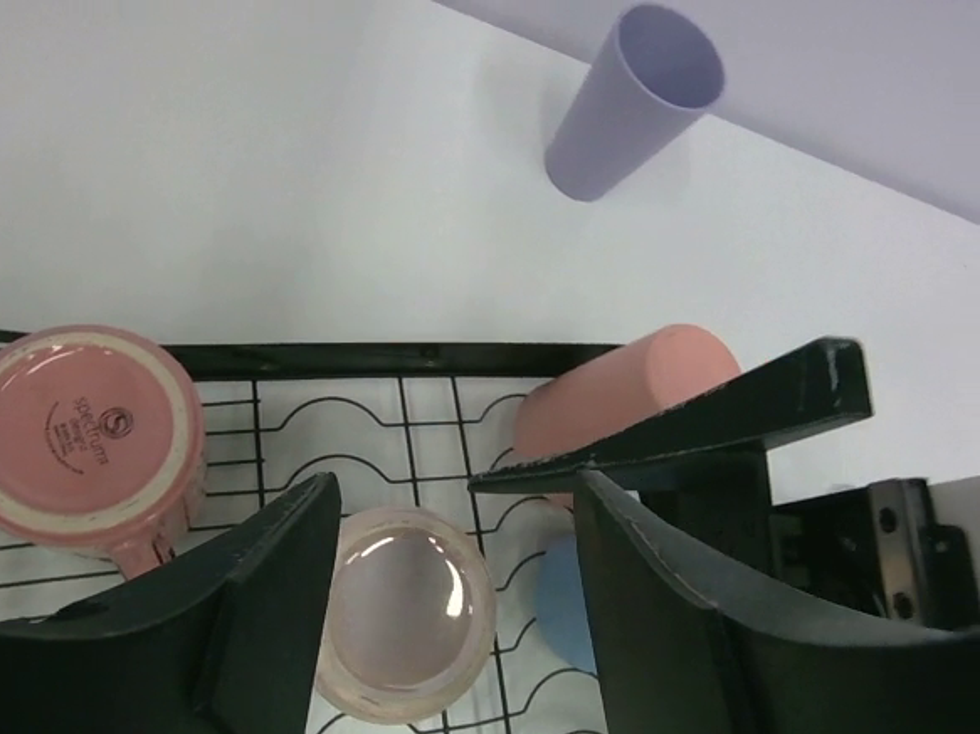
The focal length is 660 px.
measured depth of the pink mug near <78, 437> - 245 mm
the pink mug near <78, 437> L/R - left
